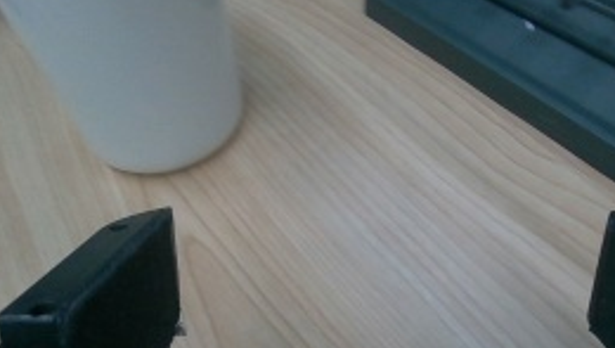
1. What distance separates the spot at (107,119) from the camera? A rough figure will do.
7 inches.
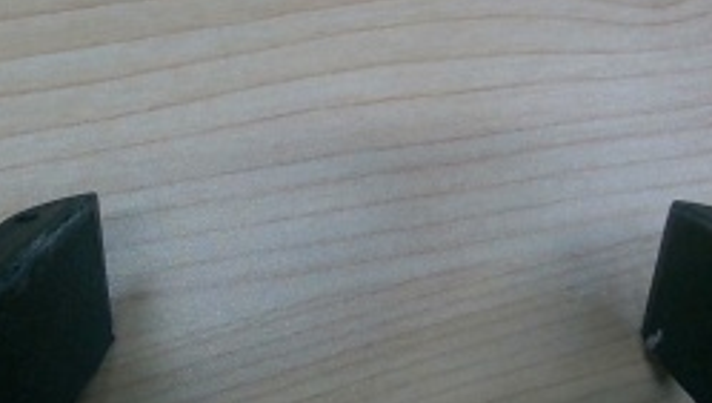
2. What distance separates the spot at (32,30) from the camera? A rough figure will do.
5 inches.
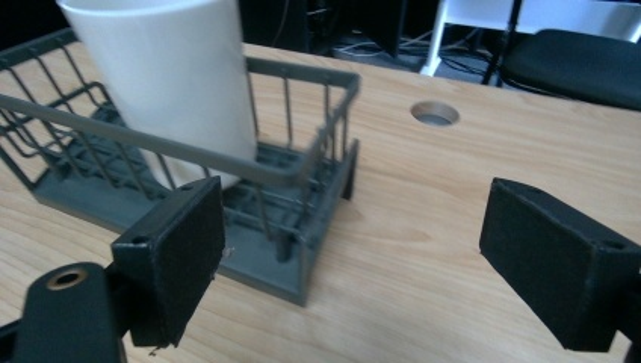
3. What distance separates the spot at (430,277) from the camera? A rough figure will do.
8 inches.
